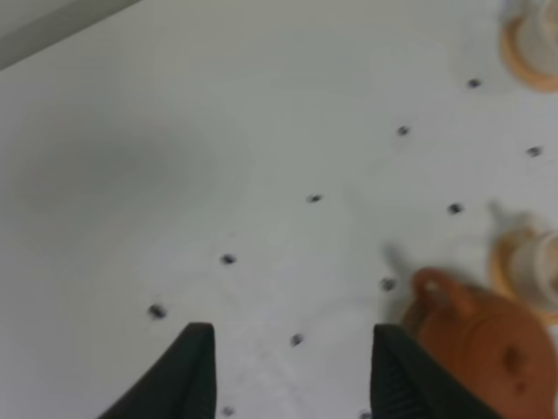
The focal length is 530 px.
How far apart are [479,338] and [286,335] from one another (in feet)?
0.393

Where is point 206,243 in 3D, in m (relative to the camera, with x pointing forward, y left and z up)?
(0.343, 0.046, -0.024)

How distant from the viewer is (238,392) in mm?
339

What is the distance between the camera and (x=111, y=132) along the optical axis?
1.135ft

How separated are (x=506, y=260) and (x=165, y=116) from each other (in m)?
0.261

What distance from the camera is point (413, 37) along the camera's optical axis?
0.425 m

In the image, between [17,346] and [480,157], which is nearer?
[17,346]

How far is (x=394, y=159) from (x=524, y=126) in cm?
11.2

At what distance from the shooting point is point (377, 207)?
0.387 metres

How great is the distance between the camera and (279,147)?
0.381 metres

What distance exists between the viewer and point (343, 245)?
0.375 metres

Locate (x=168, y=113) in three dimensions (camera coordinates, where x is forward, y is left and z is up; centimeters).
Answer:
(36.3, 7.4, 6.4)

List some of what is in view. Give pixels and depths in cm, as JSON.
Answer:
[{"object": "teapot", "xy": [488, 350], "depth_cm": 30.0}]

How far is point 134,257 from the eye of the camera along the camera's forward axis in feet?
1.085

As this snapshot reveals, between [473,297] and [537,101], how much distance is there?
0.620ft

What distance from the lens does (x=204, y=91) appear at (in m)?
0.376
